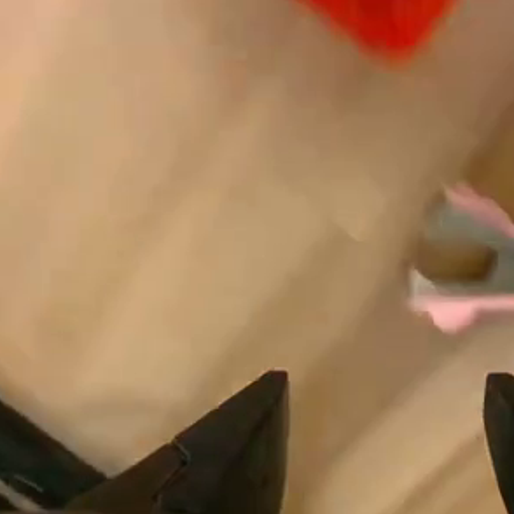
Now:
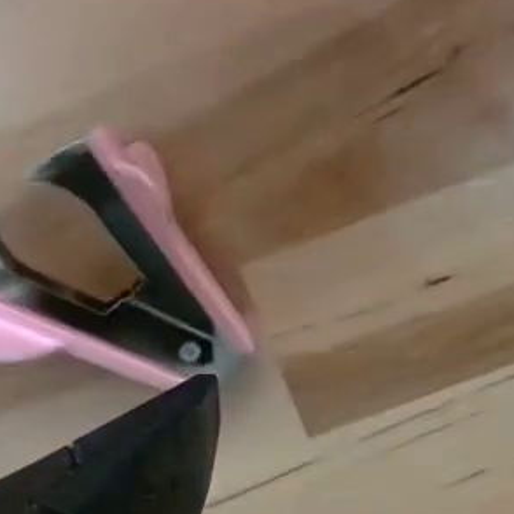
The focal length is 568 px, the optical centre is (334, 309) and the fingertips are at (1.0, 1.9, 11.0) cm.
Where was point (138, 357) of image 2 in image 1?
out of view
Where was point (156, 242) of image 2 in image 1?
[501, 234]
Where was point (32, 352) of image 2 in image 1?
[465, 318]
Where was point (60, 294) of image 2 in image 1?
[461, 283]
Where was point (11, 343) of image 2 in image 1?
[454, 318]
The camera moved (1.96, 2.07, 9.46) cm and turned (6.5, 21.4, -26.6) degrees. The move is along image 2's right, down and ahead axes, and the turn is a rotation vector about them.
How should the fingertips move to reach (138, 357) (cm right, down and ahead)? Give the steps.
Match in image 1: out of view, so can't triangulate
Depth ≈ 12.1 cm
Right of the camera = (x − centre x) × depth / focal length = (138 − 334) × 12.1 / 568 = -4.2 cm
Down from the camera = (y − centre y) × depth / focal length = (357 − 309) × 12.1 / 568 = 1.0 cm
Offset = (right, down, depth) − fingertips = (-4.2, 1.0, 12.1) − (1.0, 1.9, 11.0) = (-5.2, -0.9, 1.1) cm
Would the fingertips close on that exact spot? no
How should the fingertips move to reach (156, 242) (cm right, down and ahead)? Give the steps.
Match in image 1: (501, 234)
Lens distortion: small
With the camera's turn undone = (501, 234) rotated by (-6.5, -21.4, 26.6) degrees = (292, 330)
Parallax in x = 292 − 156 = 136 px
Pixels from centre = 292 − 334 = -42 px
Depth = (focal length × move right − pixels from centre × move ahead) / parallax = (568 × 1.96 − (-42) × 9.46) / 136 = (1113.28 − (-397.32)) / 136 = 1510.6 / 136 = 11.1 cm
Right of the camera = (x − centre x) × depth / focal length = (156 − 334) × 11.1 / 568 = -3.5 cm
Down from the camera = (y − centre y) × depth / focal length = (242 − 309) × 11.1 / 568 = -1.3 cm
Offset = (right, down, depth) − fingertips = (-3.5, -1.3, 11.1) − (1.0, 1.9, 11.0) = (-4.5, -3.2, 0.1) cm
Would the fingertips close on that exact spot? no
